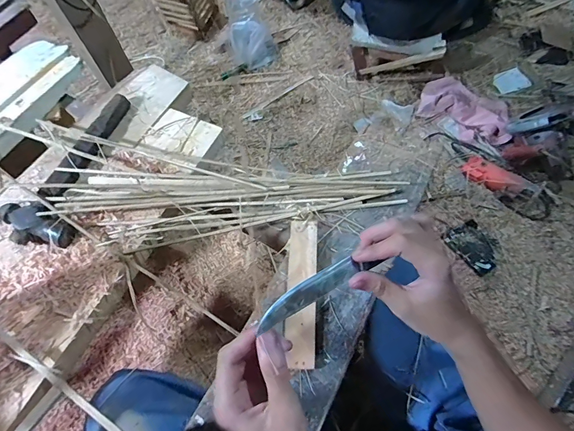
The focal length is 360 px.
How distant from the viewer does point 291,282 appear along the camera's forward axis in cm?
45.1

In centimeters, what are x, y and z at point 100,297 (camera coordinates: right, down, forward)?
(-24.8, 10.9, 47.6)

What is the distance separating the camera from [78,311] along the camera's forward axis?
1.520ft

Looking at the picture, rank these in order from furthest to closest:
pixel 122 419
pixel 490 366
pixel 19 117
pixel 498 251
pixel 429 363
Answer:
pixel 498 251, pixel 19 117, pixel 429 363, pixel 122 419, pixel 490 366

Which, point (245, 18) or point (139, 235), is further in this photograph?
point (245, 18)

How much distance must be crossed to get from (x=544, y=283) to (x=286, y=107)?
0.98m

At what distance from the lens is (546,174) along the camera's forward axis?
3.718ft

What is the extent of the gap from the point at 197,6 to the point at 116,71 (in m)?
0.67

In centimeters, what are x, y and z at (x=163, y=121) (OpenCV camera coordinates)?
(-21.4, -16.3, 61.7)

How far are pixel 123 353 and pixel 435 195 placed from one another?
38.27 inches

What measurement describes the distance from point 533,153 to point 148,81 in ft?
3.51

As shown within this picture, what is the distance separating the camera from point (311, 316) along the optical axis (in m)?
0.43

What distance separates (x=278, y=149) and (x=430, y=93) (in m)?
0.57

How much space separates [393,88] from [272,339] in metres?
1.24

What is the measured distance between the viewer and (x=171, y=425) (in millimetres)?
460

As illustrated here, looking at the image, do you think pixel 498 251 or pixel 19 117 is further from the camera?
pixel 498 251

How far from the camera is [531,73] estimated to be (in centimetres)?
133.7

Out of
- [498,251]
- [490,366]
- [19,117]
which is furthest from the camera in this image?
[498,251]

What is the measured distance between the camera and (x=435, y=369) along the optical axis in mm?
485

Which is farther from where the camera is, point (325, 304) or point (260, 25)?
point (260, 25)

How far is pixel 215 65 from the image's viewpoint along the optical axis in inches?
57.01

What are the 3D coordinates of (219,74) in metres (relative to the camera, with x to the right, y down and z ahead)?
(-0.266, -0.556, 1.414)

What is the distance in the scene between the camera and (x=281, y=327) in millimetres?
427
